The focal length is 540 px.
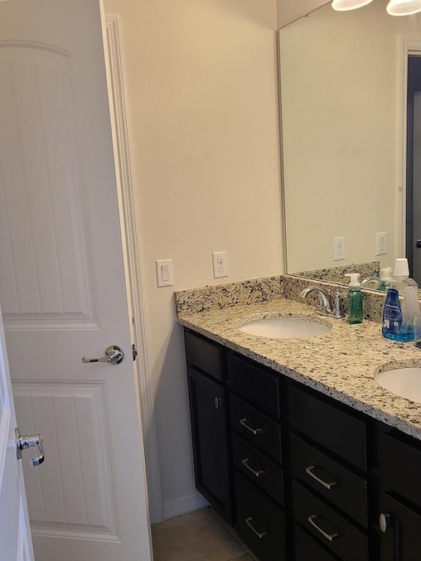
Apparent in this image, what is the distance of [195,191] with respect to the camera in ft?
7.56

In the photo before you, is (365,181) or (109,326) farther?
(365,181)

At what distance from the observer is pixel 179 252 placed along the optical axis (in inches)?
90.7

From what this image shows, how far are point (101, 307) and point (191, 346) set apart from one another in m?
0.62

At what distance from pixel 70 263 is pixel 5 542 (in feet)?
3.71

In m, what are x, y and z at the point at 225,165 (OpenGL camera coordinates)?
(0.06, 0.50, -2.35)

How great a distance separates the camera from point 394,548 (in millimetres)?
1247

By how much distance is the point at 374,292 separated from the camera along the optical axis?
206cm

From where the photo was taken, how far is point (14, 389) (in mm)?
1832

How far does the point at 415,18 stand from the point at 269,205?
935mm

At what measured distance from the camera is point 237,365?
190cm

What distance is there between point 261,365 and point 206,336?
1.30 feet

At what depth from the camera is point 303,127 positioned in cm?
240

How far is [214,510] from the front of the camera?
241cm

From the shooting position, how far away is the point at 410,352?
1.64 m

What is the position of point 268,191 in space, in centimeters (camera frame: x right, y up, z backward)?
(26, 40, -247)

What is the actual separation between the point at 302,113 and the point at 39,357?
150 cm

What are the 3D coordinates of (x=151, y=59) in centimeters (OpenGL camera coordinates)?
(-23, 87, -216)

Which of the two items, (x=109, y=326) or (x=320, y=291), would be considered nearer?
(x=109, y=326)

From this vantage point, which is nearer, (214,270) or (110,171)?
(110,171)

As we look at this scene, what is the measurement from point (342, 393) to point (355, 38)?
4.64 feet
